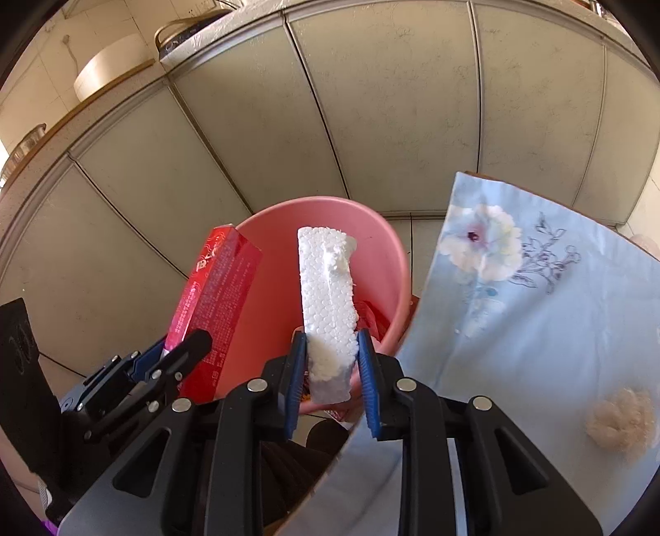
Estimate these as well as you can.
(1) Relative to the camera, where is the ragged white foam strip? Axes are x right, y down, z forward; units are cm.
Solution: -0.4, -1.2, 14.4
